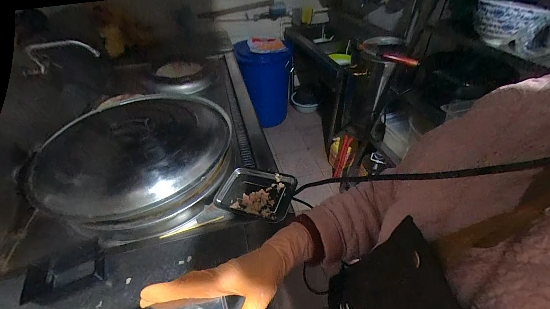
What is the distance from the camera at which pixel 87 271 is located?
0.612m

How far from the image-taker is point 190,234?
2.324 ft

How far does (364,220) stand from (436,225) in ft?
0.578

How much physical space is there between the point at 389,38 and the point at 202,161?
1361 mm

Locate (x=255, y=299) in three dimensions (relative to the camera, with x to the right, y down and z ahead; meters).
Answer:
(-0.023, 0.175, 0.286)

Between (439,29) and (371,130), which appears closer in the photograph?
(439,29)

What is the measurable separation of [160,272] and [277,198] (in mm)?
387

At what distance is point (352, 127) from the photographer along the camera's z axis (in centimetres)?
177.1

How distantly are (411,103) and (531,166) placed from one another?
1272mm

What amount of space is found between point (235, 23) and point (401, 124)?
186.1cm

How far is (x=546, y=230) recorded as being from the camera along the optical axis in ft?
0.429

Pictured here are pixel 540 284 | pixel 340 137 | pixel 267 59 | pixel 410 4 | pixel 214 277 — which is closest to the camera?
pixel 540 284

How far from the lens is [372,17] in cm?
189.3

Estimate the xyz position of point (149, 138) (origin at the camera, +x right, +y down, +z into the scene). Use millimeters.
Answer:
(-408, -51, 771)

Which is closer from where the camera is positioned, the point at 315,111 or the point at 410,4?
the point at 410,4

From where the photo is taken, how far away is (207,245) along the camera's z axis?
691mm

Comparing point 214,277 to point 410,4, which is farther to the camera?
point 410,4

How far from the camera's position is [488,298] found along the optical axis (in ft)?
0.448

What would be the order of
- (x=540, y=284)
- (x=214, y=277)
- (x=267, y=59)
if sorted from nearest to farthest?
(x=540, y=284) → (x=214, y=277) → (x=267, y=59)

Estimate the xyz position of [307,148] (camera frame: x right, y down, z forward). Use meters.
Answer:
(0.341, -0.066, 2.510)

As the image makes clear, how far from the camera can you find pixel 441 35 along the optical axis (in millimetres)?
1136

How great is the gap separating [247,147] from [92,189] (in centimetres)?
59.9

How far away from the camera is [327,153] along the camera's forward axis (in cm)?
228.0
